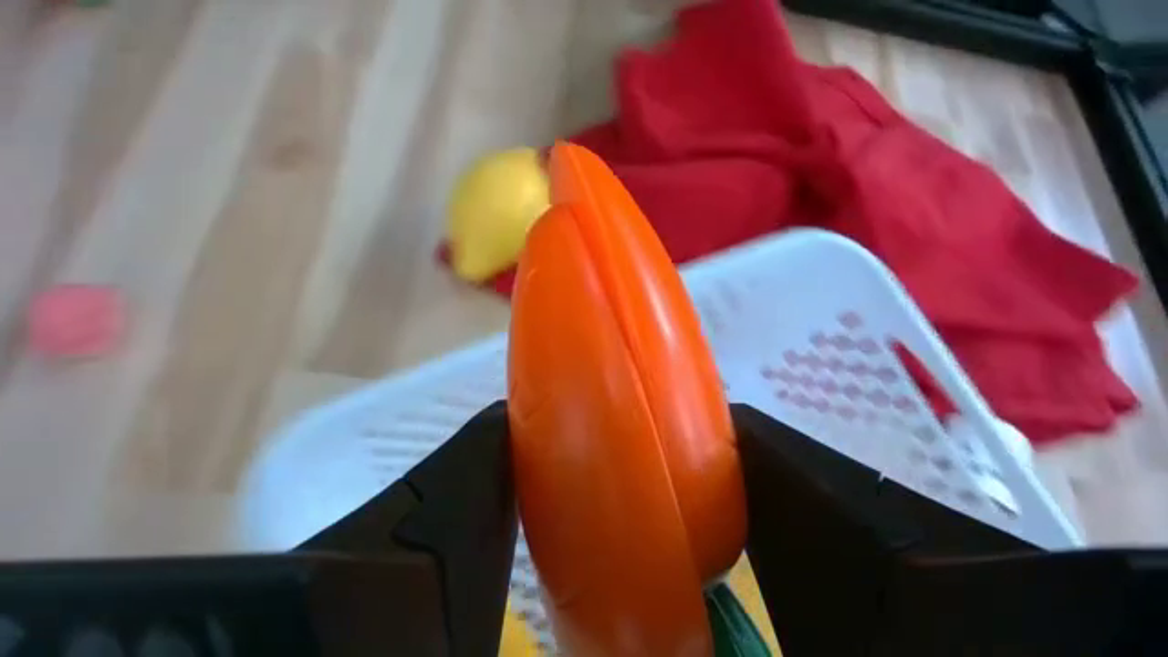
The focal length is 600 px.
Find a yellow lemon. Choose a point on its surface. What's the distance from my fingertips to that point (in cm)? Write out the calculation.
Where the fingertips would meet: pixel (639, 428), depth ≈ 10.9 cm
Yellow lemon: pixel (500, 201), depth ≈ 23.5 cm
Forward = object depth - fingertip depth = 23.5 - 10.9 = 12.6 cm
Right of the fingertips ≈ -4.2 cm
Down from the fingertips ≈ -6.8 cm
Distance = √(forward² + right² + down²) = √(12.6² + (-4.2)² + (-6.8)²) = 14.9 cm
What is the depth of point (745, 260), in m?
0.186
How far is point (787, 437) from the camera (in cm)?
8.8
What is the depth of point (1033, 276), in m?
0.299
